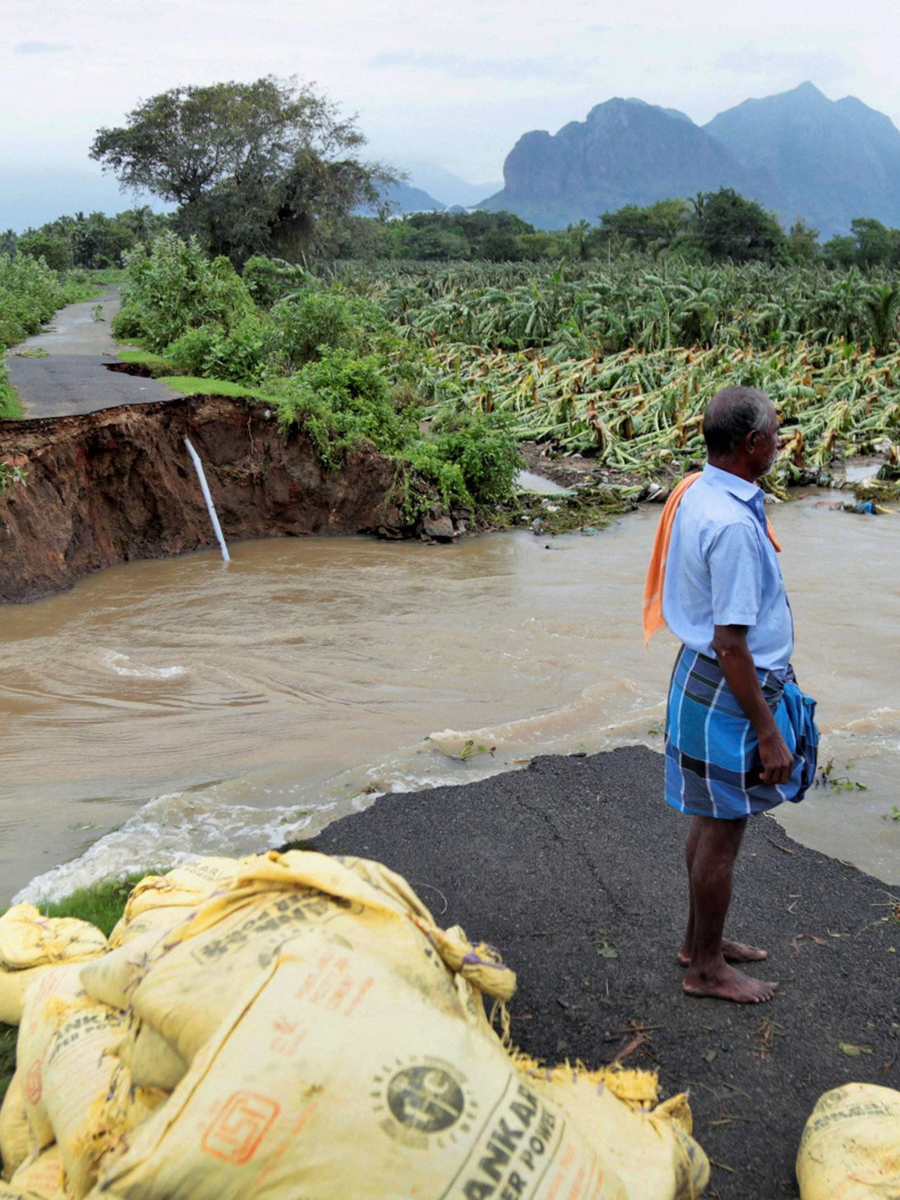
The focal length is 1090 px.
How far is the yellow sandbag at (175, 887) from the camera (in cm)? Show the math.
Opposite edges: (124, 908), (242, 865)
Physical span: about 36.1 cm
Span in the image = sqrt((242 - 124)^2 + (908 - 865)^2) = 126 px
Depth = focal length * physical span / span in the image = 1090 * 36.1 / 126 = 312.3 cm
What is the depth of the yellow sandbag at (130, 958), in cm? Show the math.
Opposite edges: (170, 907), (103, 1002)
Physical span: about 26.1 cm
Span in the image = sqrt((170 - 103)^2 + (1002 - 907)^2) = 116 px
Depth = focal length * physical span / span in the image = 1090 * 26.1 / 116 = 245.2 cm
